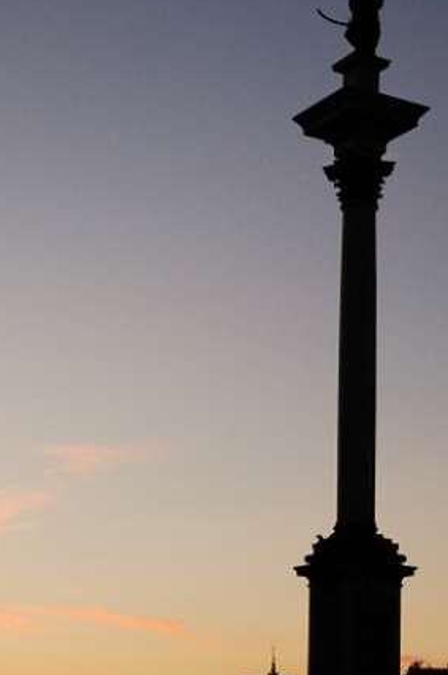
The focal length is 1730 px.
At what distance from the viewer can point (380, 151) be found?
44213 millimetres

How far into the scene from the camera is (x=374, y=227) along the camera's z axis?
43.5m

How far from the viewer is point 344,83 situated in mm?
45405

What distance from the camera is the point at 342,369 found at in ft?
139

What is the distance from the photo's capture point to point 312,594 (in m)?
40.7

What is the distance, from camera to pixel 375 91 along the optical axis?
44.6 metres

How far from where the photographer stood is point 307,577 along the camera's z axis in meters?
40.8

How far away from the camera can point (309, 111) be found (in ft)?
146

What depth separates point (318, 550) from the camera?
134 feet
